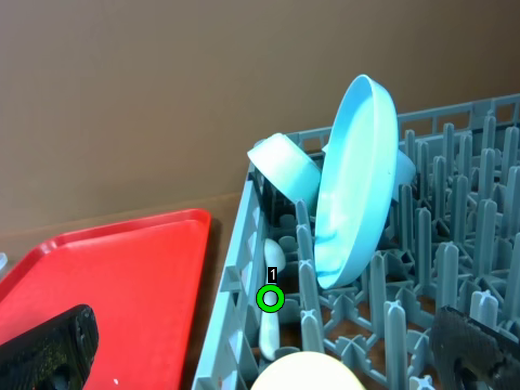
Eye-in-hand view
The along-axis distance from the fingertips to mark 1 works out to 18.0 cm.
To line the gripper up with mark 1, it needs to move 0.4 cm to the right.
